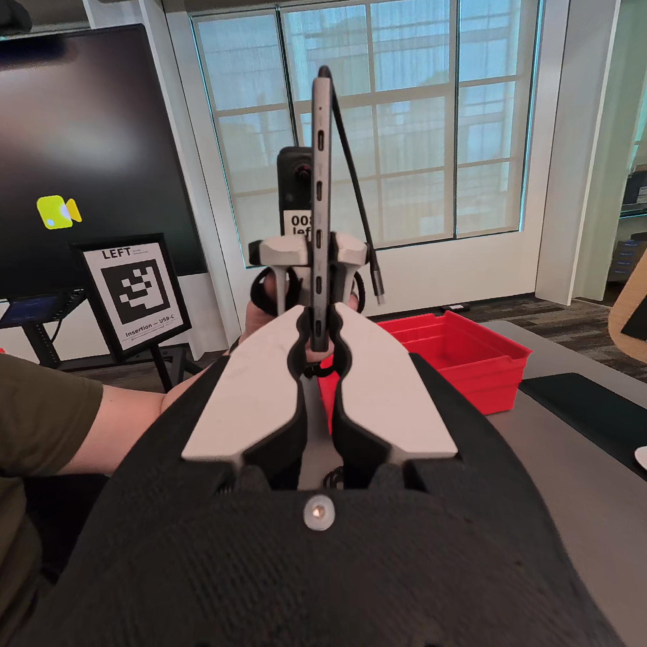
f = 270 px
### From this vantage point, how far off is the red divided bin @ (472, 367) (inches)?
14.4

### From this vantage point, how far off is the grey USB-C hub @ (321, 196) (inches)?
4.8

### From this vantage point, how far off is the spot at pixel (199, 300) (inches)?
102.6

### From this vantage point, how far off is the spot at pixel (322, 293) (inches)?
5.1

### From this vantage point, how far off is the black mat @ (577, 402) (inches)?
16.3

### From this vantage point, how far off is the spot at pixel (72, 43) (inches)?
41.1

